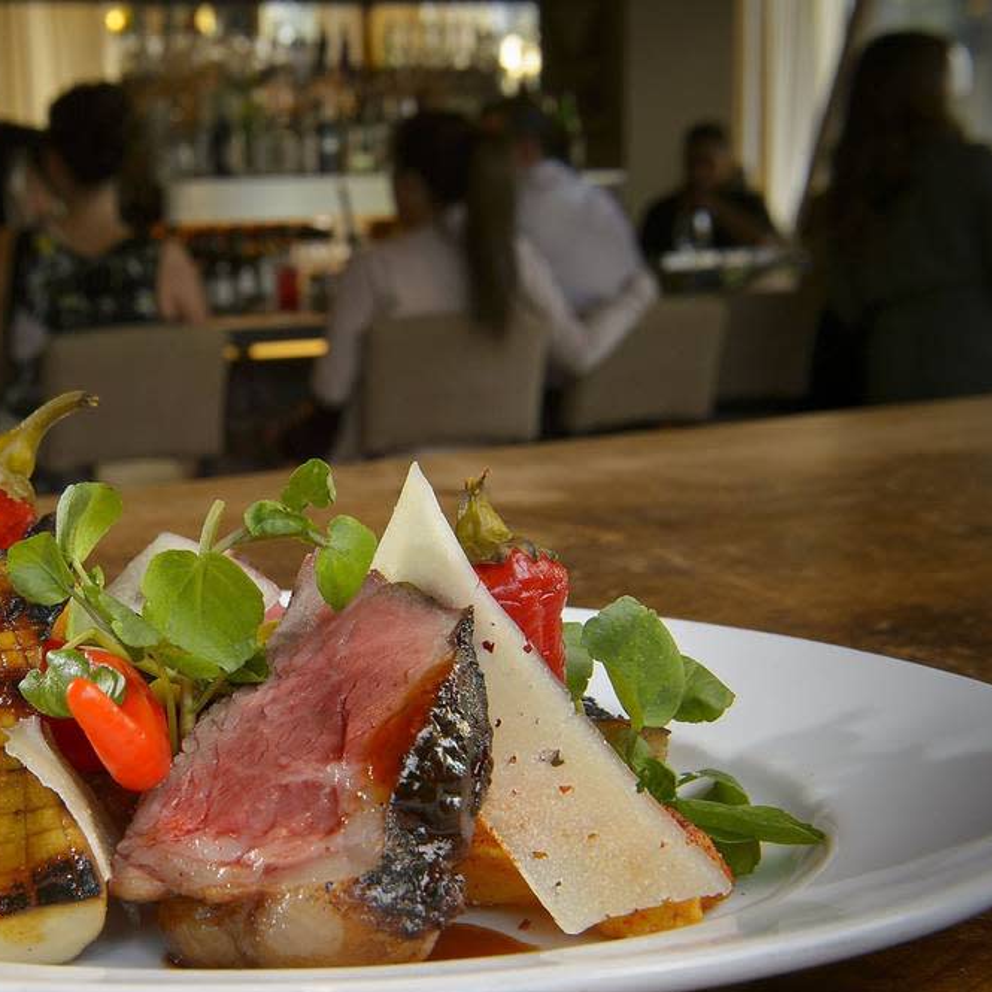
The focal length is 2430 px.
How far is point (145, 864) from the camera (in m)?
0.389
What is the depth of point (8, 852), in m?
0.397
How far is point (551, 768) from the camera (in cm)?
40.2
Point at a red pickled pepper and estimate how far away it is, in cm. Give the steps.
Pixel: (515, 573)
Edges: (464, 491), (563, 679)
Size in pixels = √((563 - 464)² + (679 - 491)²) = 212 px
Physical size ≈ 3.8 cm
Depth = focal length · physical size / size in pixels = 2430 · 3.8 / 212 = 43.6 cm
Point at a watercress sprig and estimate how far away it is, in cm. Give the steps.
Pixel: (185, 586)
Edges: (29, 600), (372, 557)
Size in pixels = √((372 - 29)² + (600 - 557)²) = 346 px
Physical size ≈ 6.0 cm
Depth = focal length · physical size / size in pixels = 2430 · 6.0 / 346 = 42.1 cm
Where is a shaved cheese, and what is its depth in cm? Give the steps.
Pixel: (548, 754)
Edges: (399, 498), (643, 906)
Size in pixels = √((643 - 399)² + (906 - 498)²) = 475 px
Physical size ≈ 7.8 cm
Depth = focal length · physical size / size in pixels = 2430 · 7.8 / 475 = 39.9 cm
